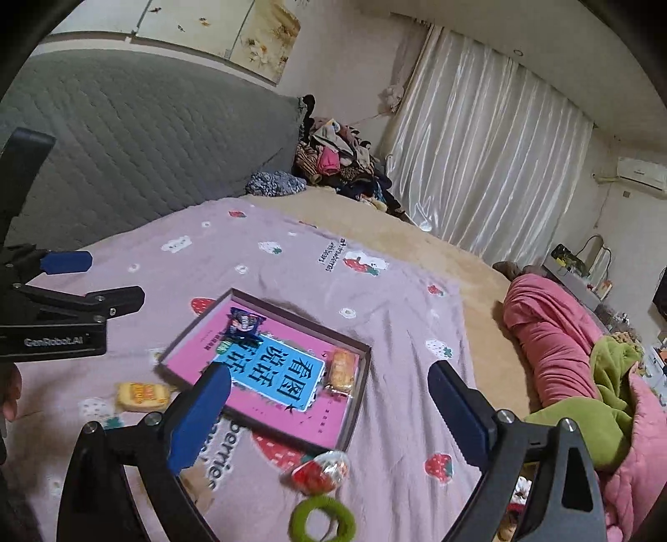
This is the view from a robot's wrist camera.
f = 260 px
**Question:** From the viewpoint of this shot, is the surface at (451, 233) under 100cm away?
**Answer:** No

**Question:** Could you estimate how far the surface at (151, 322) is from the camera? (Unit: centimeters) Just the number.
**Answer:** 38.1

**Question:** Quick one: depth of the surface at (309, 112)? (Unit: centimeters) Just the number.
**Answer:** 164.5

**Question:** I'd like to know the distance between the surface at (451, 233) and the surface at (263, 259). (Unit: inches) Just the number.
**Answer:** 90.7

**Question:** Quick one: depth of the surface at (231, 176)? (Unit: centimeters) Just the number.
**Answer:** 105.4

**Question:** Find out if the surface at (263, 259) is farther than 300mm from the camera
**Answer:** Yes

